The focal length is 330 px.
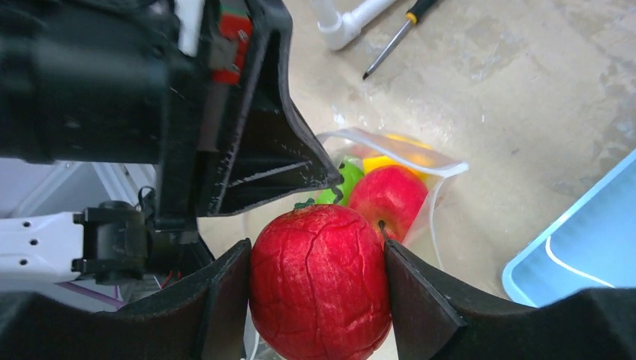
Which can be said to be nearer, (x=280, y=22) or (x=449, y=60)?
(x=280, y=22)

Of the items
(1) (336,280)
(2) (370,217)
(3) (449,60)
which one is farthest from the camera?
(3) (449,60)

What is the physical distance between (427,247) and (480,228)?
0.06 m

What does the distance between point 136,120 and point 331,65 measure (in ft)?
1.30

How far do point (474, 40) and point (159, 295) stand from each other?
456 millimetres

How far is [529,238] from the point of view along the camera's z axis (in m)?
0.35

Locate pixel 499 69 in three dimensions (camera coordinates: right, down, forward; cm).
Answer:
(21.4, -14.1, 39.5)

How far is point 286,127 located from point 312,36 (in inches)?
15.60

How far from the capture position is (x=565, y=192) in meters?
0.34

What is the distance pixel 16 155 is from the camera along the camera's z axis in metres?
0.10

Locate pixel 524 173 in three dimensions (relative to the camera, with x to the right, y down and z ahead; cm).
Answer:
(22.4, -1.2, 36.1)

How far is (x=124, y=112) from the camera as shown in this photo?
0.10 meters

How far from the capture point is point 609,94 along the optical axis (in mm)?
353

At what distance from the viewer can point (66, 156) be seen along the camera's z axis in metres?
0.11

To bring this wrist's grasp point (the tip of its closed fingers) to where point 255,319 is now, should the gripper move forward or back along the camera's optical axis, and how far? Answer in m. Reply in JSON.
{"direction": "back", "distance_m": 0.027}

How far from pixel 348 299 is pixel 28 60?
11.9 centimetres

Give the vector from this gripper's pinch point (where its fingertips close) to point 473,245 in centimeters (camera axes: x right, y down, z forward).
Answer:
(16.8, 4.2, 21.2)

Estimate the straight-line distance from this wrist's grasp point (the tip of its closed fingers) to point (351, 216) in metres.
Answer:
0.02

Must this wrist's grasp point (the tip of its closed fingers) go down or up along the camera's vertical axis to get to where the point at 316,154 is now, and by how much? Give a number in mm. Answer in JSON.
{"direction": "up", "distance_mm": 41}

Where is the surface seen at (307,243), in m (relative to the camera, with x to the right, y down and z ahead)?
(-0.006, 0.022, 0.120)

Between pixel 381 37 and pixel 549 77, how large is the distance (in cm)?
21.3

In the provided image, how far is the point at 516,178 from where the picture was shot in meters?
0.36

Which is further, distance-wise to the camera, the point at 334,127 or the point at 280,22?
the point at 334,127

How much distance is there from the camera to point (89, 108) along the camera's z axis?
0.10 metres

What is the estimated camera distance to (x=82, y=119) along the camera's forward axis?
0.325 feet

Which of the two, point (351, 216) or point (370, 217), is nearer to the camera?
point (351, 216)

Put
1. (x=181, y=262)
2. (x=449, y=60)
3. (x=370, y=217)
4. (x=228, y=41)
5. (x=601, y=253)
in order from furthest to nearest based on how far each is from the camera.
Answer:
1. (x=181, y=262)
2. (x=449, y=60)
3. (x=601, y=253)
4. (x=370, y=217)
5. (x=228, y=41)
